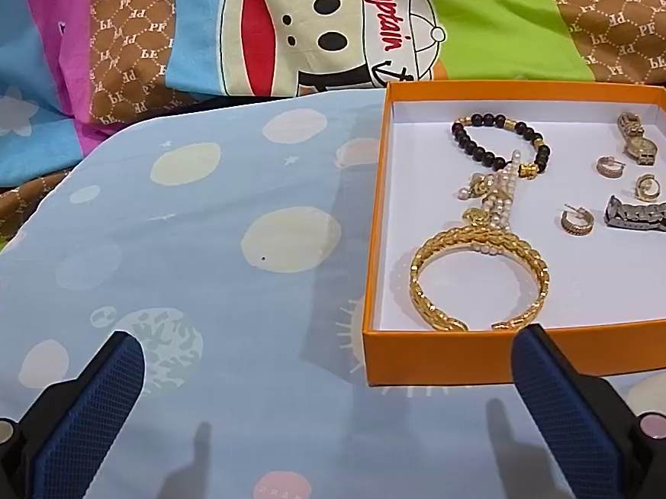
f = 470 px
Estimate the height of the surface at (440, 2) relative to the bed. 4.2cm.
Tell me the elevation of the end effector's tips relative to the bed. 4.9cm.
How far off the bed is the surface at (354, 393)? 0.0cm.
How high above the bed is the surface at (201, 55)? 2.6cm.
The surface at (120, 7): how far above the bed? 8.3cm.
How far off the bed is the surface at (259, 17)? 5.2cm.
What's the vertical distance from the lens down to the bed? 15.2cm.
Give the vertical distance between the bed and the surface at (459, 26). 1.9cm.
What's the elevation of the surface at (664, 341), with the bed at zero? 2.1cm.
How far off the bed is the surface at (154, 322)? 0.0cm.
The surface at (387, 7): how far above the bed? 4.1cm.
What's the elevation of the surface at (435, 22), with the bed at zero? 2.4cm.
